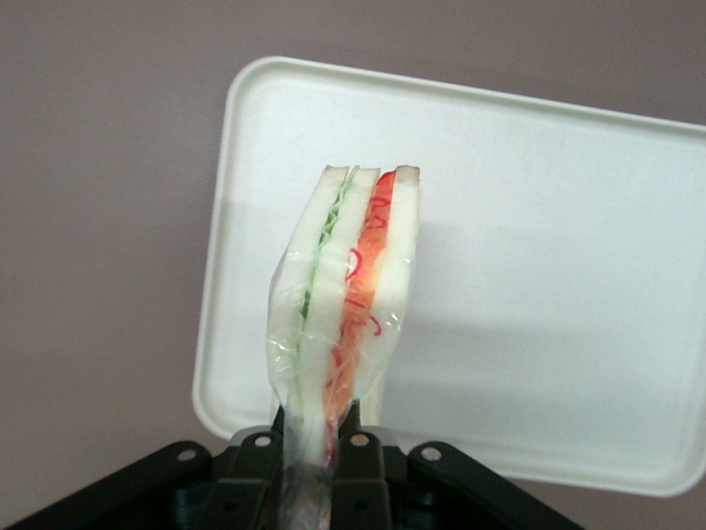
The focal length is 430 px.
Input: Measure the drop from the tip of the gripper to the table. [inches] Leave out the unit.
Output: 5.9
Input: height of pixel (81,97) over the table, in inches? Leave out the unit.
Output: 0.0
